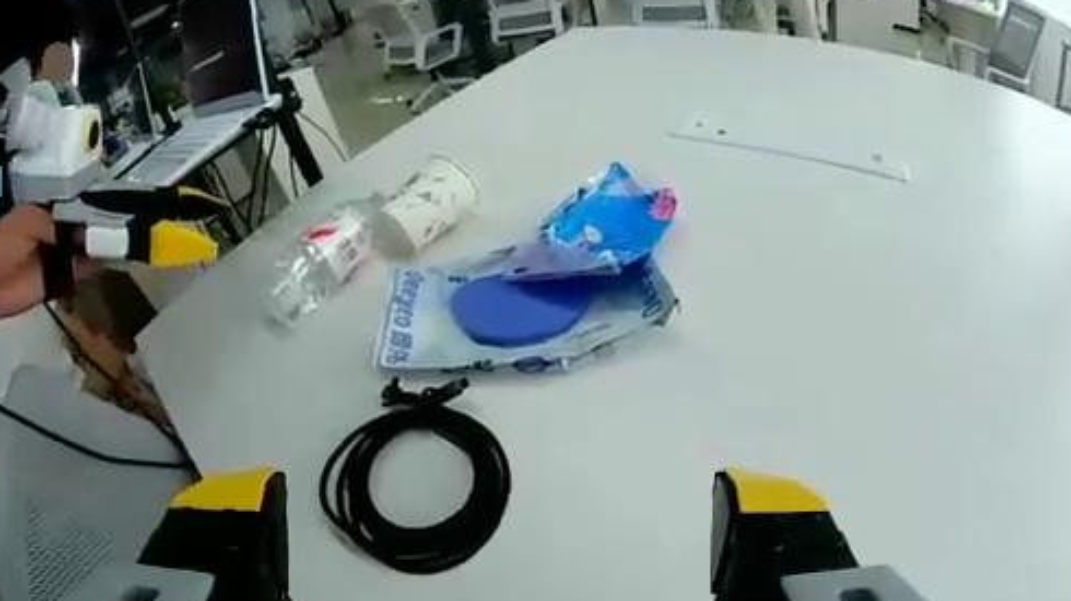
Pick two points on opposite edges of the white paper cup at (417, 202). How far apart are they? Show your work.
Actual size ≈ 5.7 cm
Edges: (402, 187), (445, 231)
Size in the image = √((445 - 402)² + (231 - 187)²) = 62 px
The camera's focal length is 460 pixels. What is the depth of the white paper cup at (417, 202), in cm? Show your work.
Depth = focal length × actual size / size in the image = 460 × 5.7 / 62 = 42.3 cm
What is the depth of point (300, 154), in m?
0.754
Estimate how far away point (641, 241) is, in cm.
32.5
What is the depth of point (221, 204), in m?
0.352
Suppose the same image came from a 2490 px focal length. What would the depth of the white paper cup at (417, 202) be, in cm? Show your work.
Depth = focal length × actual size / size in the image = 2490 × 5.7 / 62 = 228.9 cm
